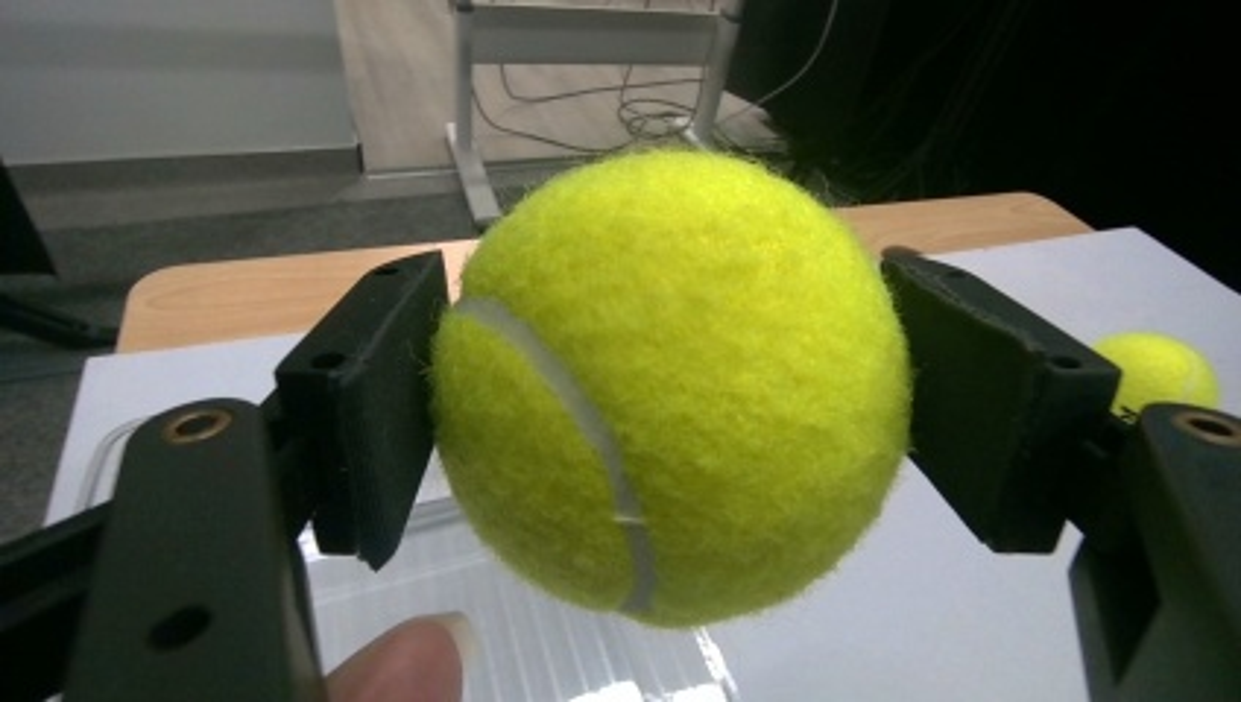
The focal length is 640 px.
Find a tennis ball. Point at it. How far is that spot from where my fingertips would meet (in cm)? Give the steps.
Where the fingertips would meet: at (648, 323), depth: about 10.8 cm
Tennis ball: at (668, 358), depth: about 7.6 cm
Ahead = object depth - fingertip depth = 7.6 - 10.8 = -3.2 cm
Right of the fingertips: about 0.1 cm
Down from the fingertips: about 0.5 cm
Straight-line distance = sqrt(ahead^2 + right^2 + down^2) = sqrt((-3.2)^2 + 0.1^2 + 0.5^2) = 3.2 cm
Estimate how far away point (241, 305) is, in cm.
37.7
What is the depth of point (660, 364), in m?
0.076
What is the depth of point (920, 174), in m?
1.536
